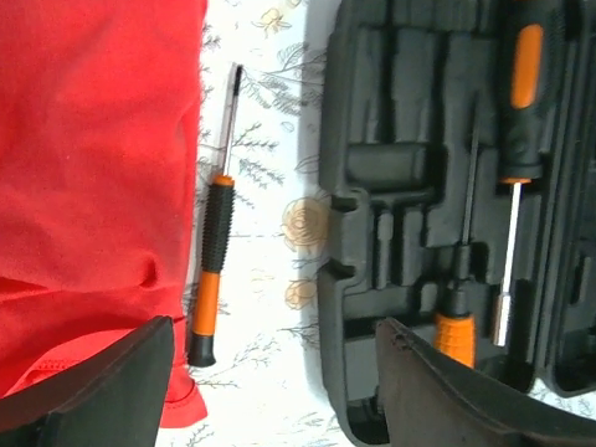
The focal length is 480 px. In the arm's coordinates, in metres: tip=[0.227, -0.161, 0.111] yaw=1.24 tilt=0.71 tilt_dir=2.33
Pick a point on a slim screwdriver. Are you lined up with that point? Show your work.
Slim screwdriver: at (214, 266)
Spot straight below the gripper: (207, 260)
Gap right in the picture ~ 0.003 m
Gap up in the picture ~ -0.003 m
Picture right, in the arm's axes = (cos(yaw), sin(yaw)) = (cos(1.24), sin(1.24)) = (0.325, 0.946)
Picture up, in the arm's axes = (-sin(yaw), cos(yaw)) = (-0.946, 0.325)
Move = gap right * picture right + gap up * picture up = 0.003 * (0.325, 0.946) + (-0.003) * (-0.946, 0.325) = (0.004, 0.002) m
Target = tip + move = (0.227, -0.161) + (0.004, 0.002) = (0.231, -0.159) m
Length of the move = sqrt(0.004**2 + 0.002**2) = 0.004 m
Lined up (within 0.02 m)? 0.004 < 0.02, so yes
